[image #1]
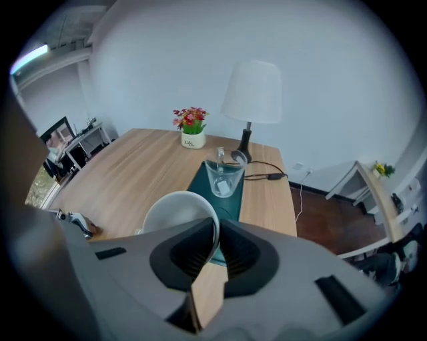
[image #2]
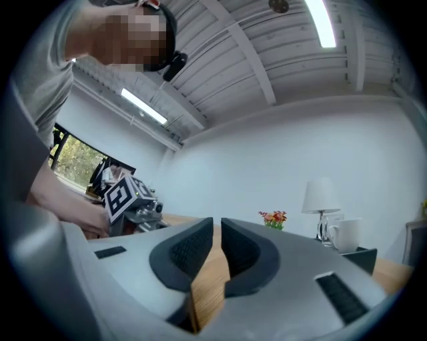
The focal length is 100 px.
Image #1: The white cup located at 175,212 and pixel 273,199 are 31.7 cm apart.
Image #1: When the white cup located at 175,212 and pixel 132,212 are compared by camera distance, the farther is pixel 132,212.
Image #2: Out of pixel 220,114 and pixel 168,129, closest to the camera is pixel 220,114.
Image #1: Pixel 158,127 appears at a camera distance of 119.5 cm.
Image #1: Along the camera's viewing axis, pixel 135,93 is 96.7 cm out.
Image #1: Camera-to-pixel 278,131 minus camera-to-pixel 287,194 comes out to 52.7 cm.
